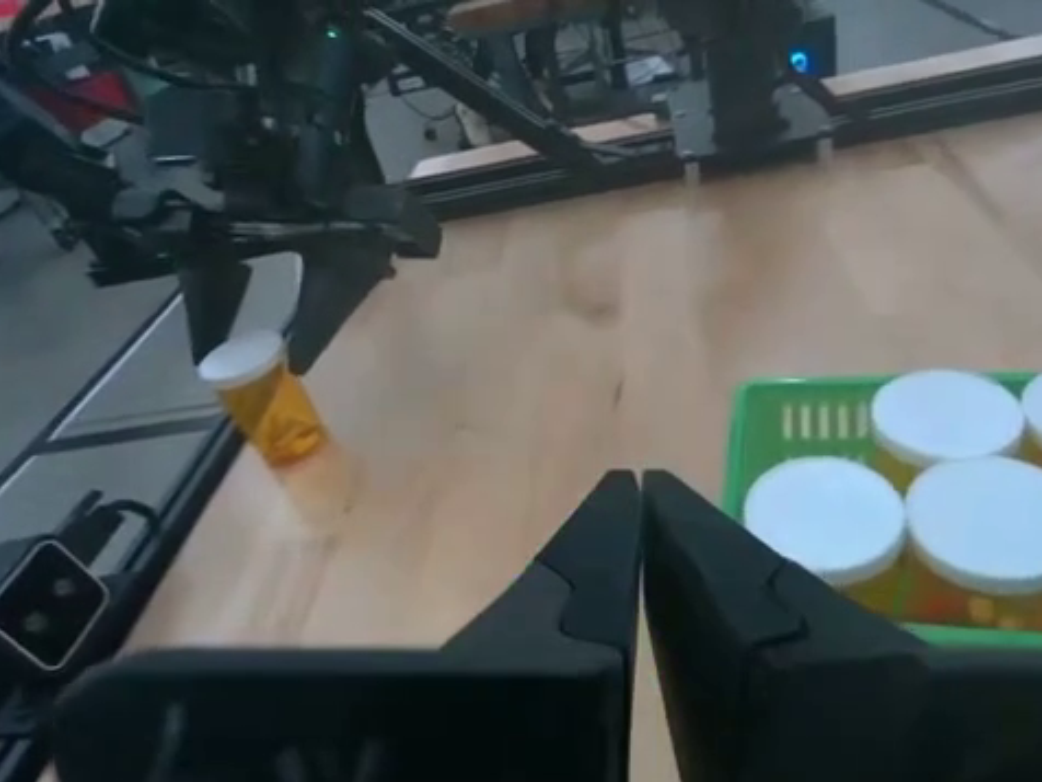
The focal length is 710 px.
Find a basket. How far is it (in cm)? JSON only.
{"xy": [800, 417], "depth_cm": 28.1}
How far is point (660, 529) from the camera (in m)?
0.087
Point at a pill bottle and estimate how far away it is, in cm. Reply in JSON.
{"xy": [944, 415], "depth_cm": 23.0}
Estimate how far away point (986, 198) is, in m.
0.467
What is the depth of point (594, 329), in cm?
44.4
